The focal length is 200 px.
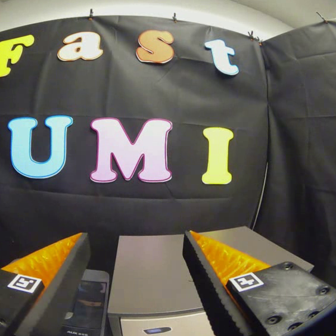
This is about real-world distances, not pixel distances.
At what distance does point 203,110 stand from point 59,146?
68.6cm

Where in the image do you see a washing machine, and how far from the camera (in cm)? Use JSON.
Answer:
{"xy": [150, 288], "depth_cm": 27.4}

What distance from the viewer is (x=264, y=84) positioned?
91.9 centimetres

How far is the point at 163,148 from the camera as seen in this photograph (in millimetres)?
845

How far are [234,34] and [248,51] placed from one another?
16.5cm

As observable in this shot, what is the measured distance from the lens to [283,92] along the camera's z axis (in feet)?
2.73

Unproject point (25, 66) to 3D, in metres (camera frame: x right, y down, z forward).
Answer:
(-0.716, -0.608, 0.677)

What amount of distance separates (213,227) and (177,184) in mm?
320

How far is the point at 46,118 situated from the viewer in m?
0.72

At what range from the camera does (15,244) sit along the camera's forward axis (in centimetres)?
68.1

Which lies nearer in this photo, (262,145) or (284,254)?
(284,254)

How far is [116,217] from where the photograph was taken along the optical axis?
0.80 metres

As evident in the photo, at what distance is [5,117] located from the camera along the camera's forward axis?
2.187 feet

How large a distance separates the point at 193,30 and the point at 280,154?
0.93m

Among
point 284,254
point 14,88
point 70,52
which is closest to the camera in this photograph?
point 284,254

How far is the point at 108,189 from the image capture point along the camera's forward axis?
0.80m

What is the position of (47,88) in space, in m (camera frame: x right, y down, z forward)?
(-0.555, -0.426, 0.717)

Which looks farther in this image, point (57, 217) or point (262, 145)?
point (262, 145)
